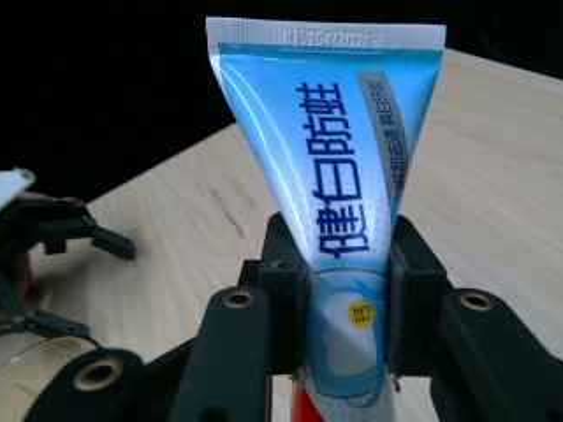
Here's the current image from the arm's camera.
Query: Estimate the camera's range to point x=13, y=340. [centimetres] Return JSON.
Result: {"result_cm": 34.7}
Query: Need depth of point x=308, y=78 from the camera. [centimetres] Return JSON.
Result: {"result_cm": 9.0}
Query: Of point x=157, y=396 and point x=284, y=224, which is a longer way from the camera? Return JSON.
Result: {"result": "point x=284, y=224"}
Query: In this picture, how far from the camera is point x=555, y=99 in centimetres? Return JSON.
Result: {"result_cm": 33.9}
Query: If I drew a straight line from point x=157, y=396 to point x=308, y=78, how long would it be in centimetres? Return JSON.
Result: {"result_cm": 7.2}
